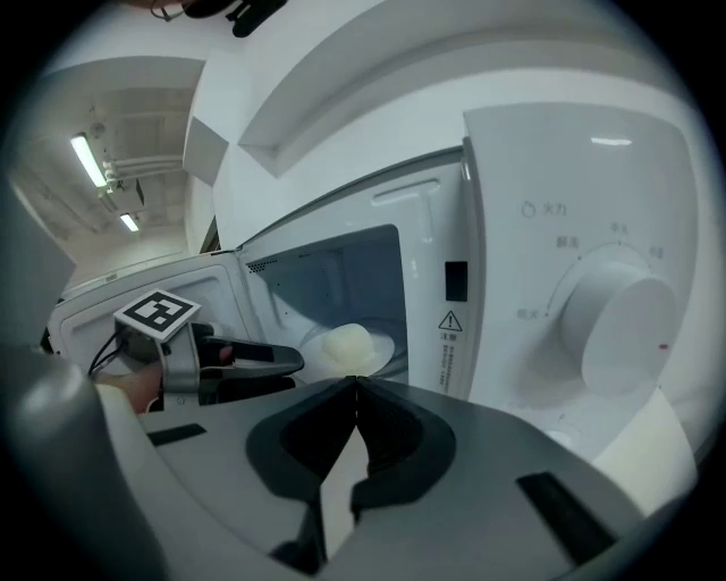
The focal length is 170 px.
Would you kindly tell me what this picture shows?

It shows a close, wide-angle view of grippers in front of an open white microwave with a pale, rounded item inside.

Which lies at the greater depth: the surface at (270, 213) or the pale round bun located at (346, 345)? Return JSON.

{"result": "surface at (270, 213)"}

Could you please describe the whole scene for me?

A white microwave stands with its door open, and a pale, rounded item rests on a plate inside it. A gripper is in the foreground, and another gripper with a black-and-white square marker on it reaches in from the left. The surroundings are mostly white, with lit ceiling lights visible at the upper left.

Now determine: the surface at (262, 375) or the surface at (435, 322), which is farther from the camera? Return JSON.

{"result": "surface at (262, 375)"}

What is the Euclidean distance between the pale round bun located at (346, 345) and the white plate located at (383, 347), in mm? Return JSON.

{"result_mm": 58}

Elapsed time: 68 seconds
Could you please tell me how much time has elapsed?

68 seconds

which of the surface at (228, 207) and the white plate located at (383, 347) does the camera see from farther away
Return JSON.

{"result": "surface at (228, 207)"}

